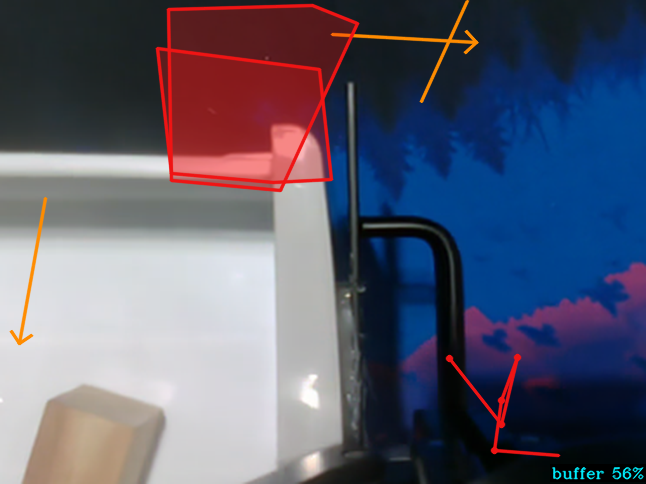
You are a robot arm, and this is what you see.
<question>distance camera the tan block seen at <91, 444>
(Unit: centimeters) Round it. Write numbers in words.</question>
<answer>twenty-five centimetres</answer>
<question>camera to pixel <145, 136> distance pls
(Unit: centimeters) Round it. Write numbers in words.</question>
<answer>thirty-seven centimetres</answer>
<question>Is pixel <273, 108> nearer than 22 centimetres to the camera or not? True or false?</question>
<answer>false</answer>
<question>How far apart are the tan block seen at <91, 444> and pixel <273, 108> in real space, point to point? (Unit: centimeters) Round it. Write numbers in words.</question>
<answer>eighteen centimetres</answer>
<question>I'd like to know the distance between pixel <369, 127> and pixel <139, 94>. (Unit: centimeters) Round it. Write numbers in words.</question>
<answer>eleven centimetres</answer>
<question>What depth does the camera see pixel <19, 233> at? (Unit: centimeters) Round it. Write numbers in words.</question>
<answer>twenty-nine centimetres</answer>
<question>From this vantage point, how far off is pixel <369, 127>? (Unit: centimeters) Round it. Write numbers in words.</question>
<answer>thirty-six centimetres</answer>
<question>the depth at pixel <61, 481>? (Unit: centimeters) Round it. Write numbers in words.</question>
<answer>twenty-five centimetres</answer>
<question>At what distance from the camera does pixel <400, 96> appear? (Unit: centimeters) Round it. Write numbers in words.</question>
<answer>thirty-six centimetres</answer>
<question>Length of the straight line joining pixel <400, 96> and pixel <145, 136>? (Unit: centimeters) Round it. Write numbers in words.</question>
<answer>twelve centimetres</answer>
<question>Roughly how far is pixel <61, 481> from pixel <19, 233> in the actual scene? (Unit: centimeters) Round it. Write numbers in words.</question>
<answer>nine centimetres</answer>
